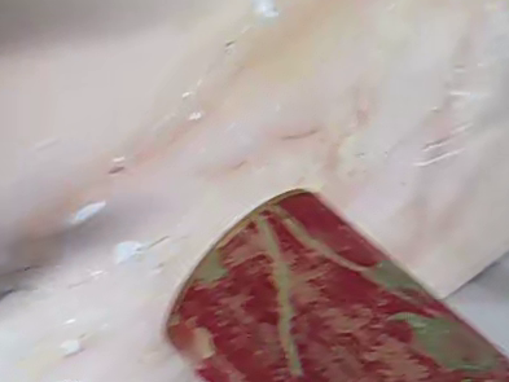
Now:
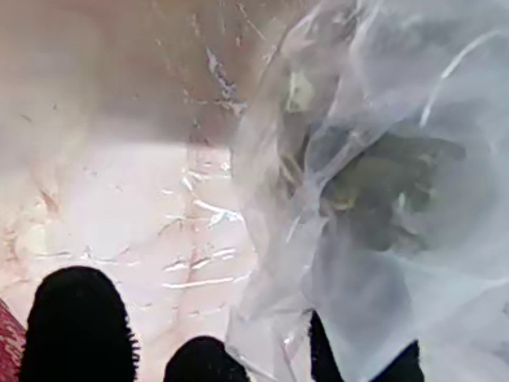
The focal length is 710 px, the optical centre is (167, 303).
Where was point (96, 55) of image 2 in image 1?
out of view
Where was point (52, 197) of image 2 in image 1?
[363, 113]
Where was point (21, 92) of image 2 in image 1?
[363, 42]
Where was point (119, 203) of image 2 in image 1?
[402, 106]
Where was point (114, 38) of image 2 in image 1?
out of view
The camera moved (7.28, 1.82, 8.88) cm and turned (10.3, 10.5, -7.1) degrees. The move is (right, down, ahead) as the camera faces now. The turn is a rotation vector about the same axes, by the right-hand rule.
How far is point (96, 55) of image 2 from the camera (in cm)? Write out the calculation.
Match in image 1: out of view, so can't triangulate
Estimated depth: about 21.1 cm
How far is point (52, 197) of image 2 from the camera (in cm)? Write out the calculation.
Match in image 1: (363, 113)
Lens distortion: small
With the camera's turn undone = (363, 113) rotated by (-10.3, -10.5, 7.1) degrees = (238, 265)
Shift in x = 238 - 52 = 186 px
Pixels from centre = 238 - 167 = 71 px
Depth = (focal length * move right - pixels from centre * move ahead) / shift = (710 * 7.28 - 71 * 8.88) / 186 = (5168.8 - 630.48) / 186 = 4538.32 / 186 = 24.4 cm
